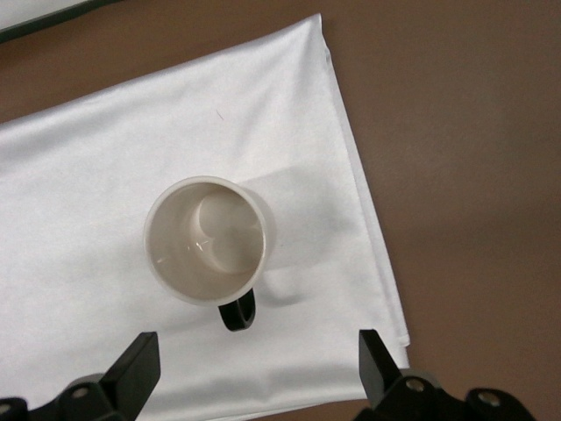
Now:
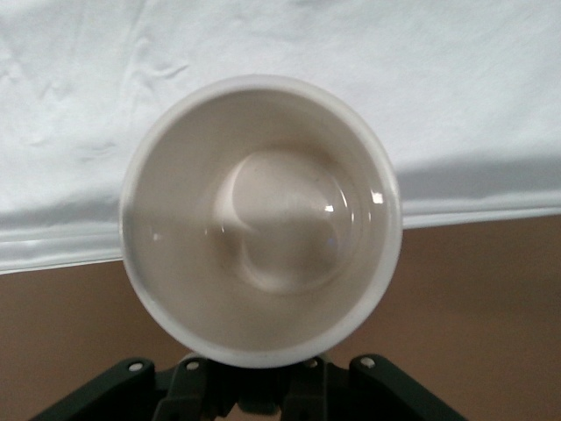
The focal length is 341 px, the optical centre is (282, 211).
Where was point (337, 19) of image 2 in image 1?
[136, 249]
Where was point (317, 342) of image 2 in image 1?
moved
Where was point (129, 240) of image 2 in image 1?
moved
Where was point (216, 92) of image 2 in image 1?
moved
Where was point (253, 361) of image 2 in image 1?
moved
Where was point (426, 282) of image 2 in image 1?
out of view
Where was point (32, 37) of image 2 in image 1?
out of view
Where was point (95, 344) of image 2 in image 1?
out of view
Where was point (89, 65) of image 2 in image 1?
out of view
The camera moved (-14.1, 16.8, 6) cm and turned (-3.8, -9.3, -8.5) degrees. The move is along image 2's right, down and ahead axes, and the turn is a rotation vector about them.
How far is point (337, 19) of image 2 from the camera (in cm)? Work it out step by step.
Match in image 1: (136, 249)
Lens distortion: small
Corrected for the turn = (136, 249) rotated by (3.8, 9.3, 8.5) degrees = (196, 208)
Parallax in y = 208 - 19 = 189 px
Pixels from centre = 208 - 211 = -3 px
Depth = (focal length * move down - pixels from centre * move ahead) / parallax = (341 * 16.8 - (-3) * 6) / 189 = (5728.8 - (-18)) / 189 = 5746.8 / 189 = 30.4 cm
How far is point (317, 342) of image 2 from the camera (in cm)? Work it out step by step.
Match in image 1: it moved, so can't triangulate
Estimated depth ≈ 10.3 cm
